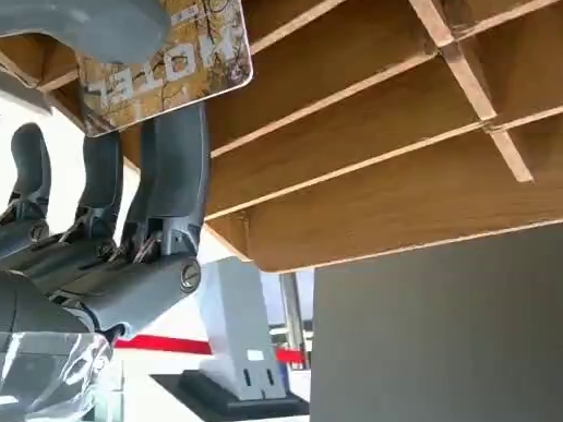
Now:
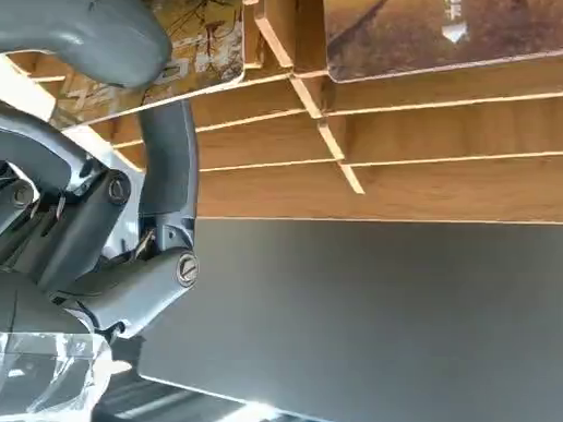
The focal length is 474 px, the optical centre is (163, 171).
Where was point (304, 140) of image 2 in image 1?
[435, 108]
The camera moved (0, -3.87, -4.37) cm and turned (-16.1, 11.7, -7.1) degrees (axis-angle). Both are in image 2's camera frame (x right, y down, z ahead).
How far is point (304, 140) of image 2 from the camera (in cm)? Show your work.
In image 1: (435, 108)
Lens distortion: small
Corrected for the turn = (435, 108) rotated by (16.1, -11.7, 7.1) degrees = (345, 5)
Parallax in y = 5 − 140 = -135 px
Pixels from centre = 5 − 171 = -166 px
Depth = (focal length × move down − pixels from centre × move ahead) ÷ parallax = (474 × (-3.87) − (-166) × (-4.37)) ÷ (-135) = (-1834.38 − 725.42) ÷ (-135) = -2559.8 ÷ (-135) = 19.0 cm
